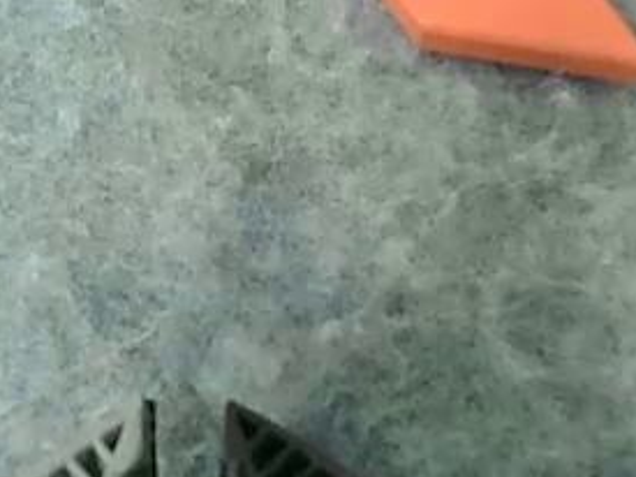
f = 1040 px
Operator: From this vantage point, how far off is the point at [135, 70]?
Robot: Roughly 6.3 inches from the viewpoint.
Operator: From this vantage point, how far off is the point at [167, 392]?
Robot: Roughly 5.7 inches from the viewpoint.
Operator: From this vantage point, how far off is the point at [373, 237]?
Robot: Roughly 6.0 inches from the viewpoint.
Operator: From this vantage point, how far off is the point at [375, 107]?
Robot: Roughly 6.2 inches from the viewpoint.
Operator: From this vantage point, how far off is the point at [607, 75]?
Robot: Roughly 6.1 inches from the viewpoint.
